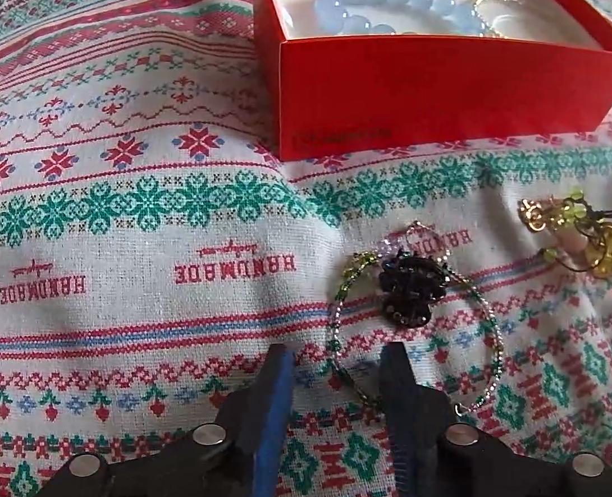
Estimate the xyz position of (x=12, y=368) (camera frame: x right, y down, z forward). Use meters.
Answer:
(-0.105, 0.042, 0.115)

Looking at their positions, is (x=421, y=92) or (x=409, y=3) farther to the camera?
(x=409, y=3)

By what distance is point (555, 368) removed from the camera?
12.2 cm

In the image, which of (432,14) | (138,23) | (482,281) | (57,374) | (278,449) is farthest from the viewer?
(138,23)

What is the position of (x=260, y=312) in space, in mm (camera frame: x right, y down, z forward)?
(-15, 21, 132)

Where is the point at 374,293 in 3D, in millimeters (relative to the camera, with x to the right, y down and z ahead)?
(24, 16, 142)

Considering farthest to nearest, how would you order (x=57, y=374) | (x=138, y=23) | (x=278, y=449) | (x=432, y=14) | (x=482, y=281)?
(x=138, y=23) → (x=432, y=14) → (x=482, y=281) → (x=57, y=374) → (x=278, y=449)

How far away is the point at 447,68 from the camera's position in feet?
0.451

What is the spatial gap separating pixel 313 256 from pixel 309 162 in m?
0.046

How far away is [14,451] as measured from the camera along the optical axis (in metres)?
0.102

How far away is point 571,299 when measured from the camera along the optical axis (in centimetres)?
13.4

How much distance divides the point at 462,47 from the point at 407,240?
0.076 metres

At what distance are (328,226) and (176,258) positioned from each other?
57 mm

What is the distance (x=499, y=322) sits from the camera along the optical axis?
0.137 m

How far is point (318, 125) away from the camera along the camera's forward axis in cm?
15.4

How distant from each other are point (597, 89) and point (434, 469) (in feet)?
0.634

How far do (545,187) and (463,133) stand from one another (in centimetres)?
4.5

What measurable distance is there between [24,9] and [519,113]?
327 millimetres

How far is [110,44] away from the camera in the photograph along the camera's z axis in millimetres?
179

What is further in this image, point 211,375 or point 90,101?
point 90,101

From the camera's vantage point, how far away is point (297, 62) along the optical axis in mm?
126

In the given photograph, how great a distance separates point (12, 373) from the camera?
114 millimetres

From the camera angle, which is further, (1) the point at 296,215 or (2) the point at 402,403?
(1) the point at 296,215
